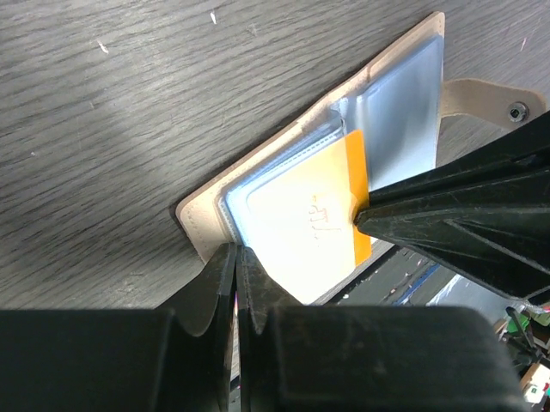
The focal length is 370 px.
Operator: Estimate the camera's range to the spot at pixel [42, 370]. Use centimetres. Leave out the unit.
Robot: 2.8
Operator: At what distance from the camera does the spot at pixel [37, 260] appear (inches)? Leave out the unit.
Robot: 4.0
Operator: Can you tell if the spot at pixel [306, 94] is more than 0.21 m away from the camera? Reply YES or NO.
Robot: NO
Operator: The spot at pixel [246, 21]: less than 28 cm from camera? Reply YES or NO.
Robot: YES
